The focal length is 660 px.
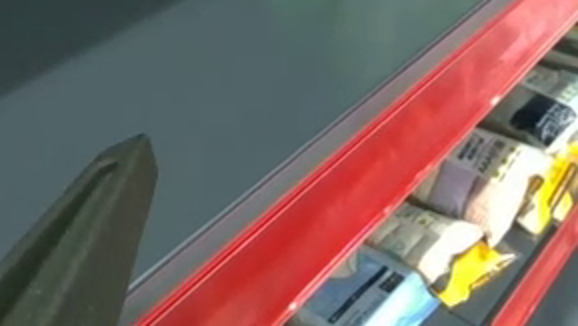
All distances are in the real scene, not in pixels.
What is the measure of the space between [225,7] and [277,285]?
17.5 centimetres

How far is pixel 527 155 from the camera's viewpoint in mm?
751

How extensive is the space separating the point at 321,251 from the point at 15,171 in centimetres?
12.8

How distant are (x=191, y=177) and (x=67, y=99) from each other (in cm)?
8.8

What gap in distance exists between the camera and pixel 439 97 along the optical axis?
1.047 ft

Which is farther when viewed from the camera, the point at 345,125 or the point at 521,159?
the point at 521,159

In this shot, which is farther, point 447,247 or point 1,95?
point 447,247

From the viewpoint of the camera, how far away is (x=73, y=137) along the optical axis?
0.294 meters

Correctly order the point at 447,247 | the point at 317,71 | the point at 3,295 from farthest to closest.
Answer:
the point at 447,247 > the point at 317,71 > the point at 3,295

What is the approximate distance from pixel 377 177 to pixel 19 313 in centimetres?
21.2

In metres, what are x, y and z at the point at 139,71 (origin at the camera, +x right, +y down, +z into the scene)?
(-0.071, -0.044, 0.328)

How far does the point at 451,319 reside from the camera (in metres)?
0.684

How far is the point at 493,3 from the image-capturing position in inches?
13.36

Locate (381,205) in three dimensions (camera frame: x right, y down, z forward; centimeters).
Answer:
(4.2, 1.9, 29.6)

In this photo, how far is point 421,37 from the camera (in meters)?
0.327

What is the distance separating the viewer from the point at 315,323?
0.638 m

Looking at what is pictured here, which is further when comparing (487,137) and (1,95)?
(487,137)

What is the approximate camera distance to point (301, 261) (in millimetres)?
266

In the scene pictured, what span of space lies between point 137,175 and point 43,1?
11.77 inches

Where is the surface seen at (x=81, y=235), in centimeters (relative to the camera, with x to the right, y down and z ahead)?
(-3.3, 1.2, 11.1)

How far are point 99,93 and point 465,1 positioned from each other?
19.3 centimetres

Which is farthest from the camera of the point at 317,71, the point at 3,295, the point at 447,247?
the point at 447,247

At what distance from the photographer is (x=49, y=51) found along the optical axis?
1.153 ft
